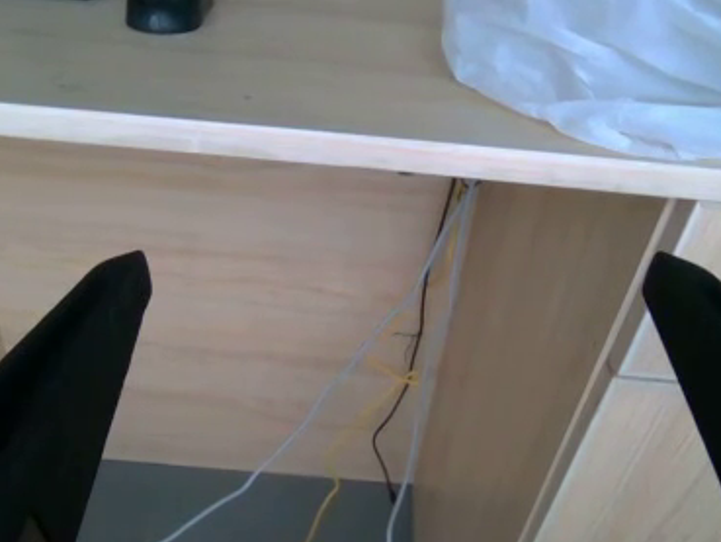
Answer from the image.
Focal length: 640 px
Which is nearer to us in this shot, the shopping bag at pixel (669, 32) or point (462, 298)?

shopping bag at pixel (669, 32)

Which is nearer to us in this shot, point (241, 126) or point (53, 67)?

point (241, 126)

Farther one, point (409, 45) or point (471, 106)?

point (409, 45)

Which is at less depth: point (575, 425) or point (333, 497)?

point (575, 425)

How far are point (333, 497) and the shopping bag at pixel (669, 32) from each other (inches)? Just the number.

39.4

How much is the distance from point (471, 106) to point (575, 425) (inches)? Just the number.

9.6

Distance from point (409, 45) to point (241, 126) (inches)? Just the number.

7.0

